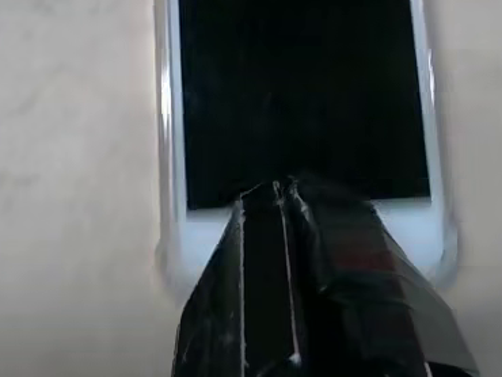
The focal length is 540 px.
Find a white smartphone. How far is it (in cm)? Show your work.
Position in the image: (296, 65)
Opposite edges: (157, 67), (431, 54)
Span in the image = sqrt((431 - 157)^2 + (67 - 54)^2) = 274 px
Real span ≈ 5.6 cm
Distance = focal length * real span / span in the image = 540 * 5.6 / 274 = 11.0 cm
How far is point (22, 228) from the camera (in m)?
0.100
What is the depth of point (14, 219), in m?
0.100
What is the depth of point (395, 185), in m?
0.105
